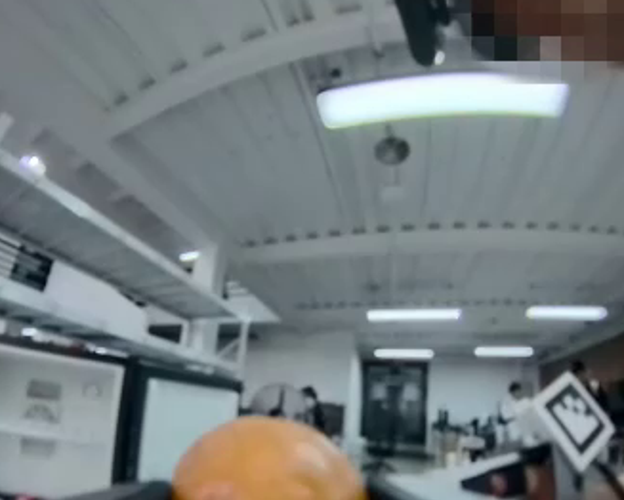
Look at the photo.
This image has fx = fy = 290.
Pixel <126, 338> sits 1.11 meters from the camera.
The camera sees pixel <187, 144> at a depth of 2.02 meters.
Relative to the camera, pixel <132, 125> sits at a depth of 1.57 meters.
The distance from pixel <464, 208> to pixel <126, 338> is 2.71 meters.
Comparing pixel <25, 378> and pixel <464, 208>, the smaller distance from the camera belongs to pixel <25, 378>.
